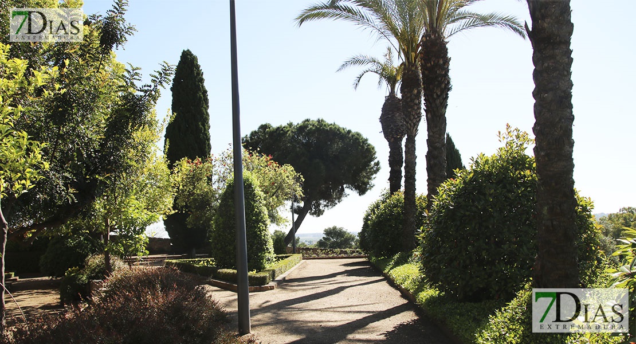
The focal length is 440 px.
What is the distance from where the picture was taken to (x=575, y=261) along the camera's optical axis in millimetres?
5168

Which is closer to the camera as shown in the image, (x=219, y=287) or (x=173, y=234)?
(x=219, y=287)

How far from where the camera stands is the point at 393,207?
62.6 ft

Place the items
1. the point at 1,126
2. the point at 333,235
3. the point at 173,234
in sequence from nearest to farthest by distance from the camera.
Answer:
the point at 1,126
the point at 173,234
the point at 333,235

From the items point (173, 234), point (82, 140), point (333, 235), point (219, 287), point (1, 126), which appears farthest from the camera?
point (333, 235)

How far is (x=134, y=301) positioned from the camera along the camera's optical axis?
17.0 ft

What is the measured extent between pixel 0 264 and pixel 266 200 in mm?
16959

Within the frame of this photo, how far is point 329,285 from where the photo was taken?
43.3 feet

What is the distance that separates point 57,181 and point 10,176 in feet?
2.16

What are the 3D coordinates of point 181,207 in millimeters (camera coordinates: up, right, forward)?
(-2013, -7772, 25328)

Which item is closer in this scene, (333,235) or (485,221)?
(485,221)

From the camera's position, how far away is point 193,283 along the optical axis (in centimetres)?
741

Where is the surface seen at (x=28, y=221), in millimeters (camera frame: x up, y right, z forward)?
(-780, -4556, 6977)

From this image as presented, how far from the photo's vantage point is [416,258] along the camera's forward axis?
41.4ft

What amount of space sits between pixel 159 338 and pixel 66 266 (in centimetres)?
1152

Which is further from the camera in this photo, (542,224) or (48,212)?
(48,212)

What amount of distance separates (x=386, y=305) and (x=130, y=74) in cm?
669

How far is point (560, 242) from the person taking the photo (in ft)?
16.9

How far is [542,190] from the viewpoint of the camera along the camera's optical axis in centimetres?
536

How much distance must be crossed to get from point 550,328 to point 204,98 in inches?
957

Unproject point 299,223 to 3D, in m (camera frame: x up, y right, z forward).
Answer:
(-4.29, -1.51, 37.09)

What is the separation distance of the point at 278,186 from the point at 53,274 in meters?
11.2

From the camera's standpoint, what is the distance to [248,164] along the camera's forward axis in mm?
22609
